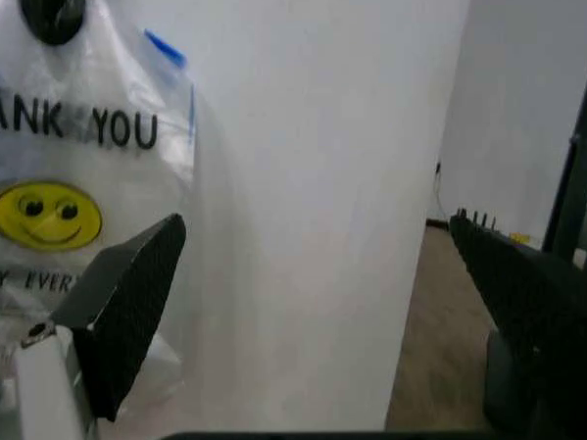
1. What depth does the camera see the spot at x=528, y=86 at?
~247.7 centimeters
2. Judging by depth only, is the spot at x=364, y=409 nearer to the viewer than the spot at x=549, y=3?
yes
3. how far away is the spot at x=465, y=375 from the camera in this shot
~104.2 centimeters
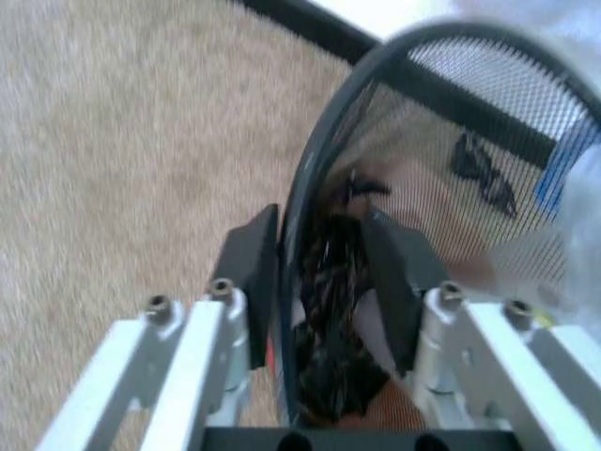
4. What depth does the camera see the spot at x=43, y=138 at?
~34.8 centimeters
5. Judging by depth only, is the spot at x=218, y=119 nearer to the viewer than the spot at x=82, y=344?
no
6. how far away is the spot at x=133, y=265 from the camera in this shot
~34.9 centimeters
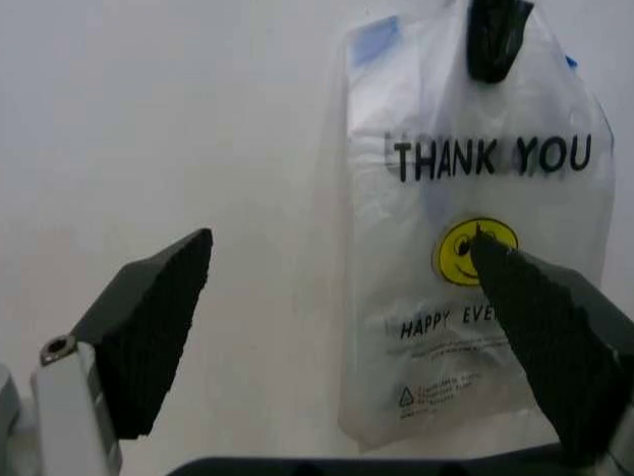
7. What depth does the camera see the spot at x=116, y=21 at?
~27.8 centimeters
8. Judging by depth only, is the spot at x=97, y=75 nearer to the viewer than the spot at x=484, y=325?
yes
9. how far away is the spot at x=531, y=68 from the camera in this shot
~34.9 centimeters
